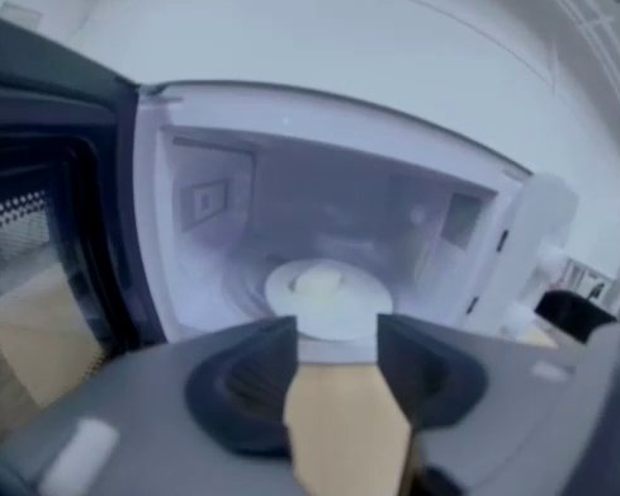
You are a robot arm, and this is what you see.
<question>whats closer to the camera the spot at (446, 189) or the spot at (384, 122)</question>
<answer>The spot at (384, 122)</answer>
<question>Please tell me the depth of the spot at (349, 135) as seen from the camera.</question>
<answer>Roughly 4.0 inches</answer>
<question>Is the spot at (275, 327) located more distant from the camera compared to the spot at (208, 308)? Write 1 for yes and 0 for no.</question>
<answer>0</answer>
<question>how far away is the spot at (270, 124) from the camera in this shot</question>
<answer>Roughly 4.0 inches</answer>
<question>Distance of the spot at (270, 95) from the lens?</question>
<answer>Roughly 3.6 inches</answer>
